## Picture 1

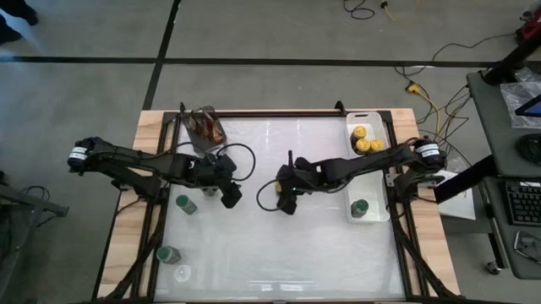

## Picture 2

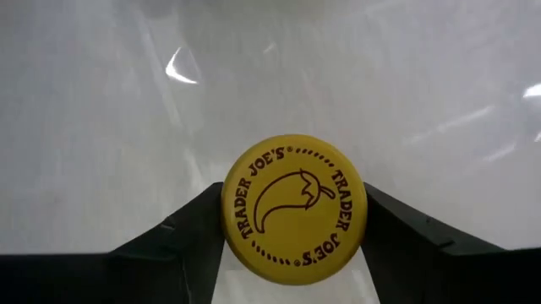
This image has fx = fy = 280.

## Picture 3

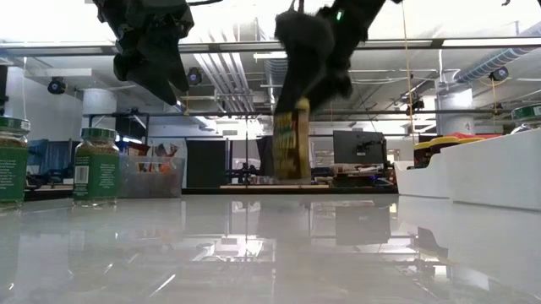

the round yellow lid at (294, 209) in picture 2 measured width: 45 mm
